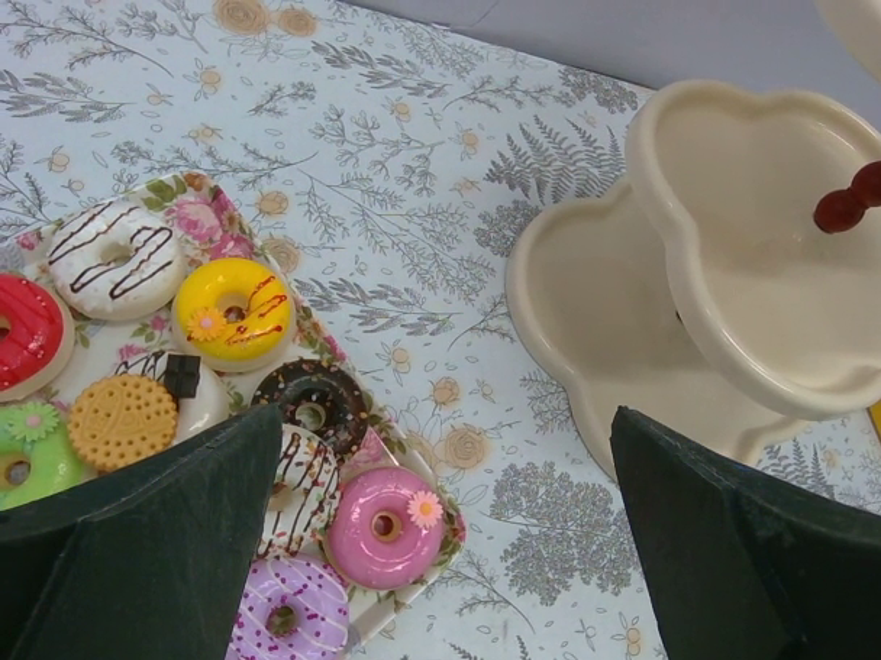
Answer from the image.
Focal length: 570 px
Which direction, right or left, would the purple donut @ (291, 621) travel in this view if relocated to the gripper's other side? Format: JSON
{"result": "right"}
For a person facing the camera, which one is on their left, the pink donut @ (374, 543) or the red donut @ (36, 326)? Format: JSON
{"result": "the pink donut"}
